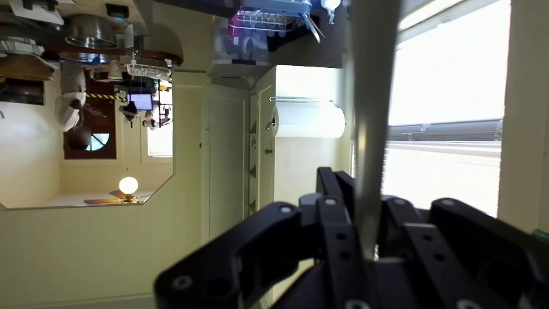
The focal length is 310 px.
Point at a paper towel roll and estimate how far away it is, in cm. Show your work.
Pixel: (309, 121)
Endpoints: (308, 137), (309, 102)
Span in pixels = √((309 − 308)² + (137 − 102)²) = 35 px
Physical span ≈ 14.7 cm
Distance from the camera = focal length × physical span ÷ span in pixels = 310 × 14.7 ÷ 35 = 130.2 cm
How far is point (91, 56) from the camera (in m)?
1.862
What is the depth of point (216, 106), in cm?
204.6
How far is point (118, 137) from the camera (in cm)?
412.7
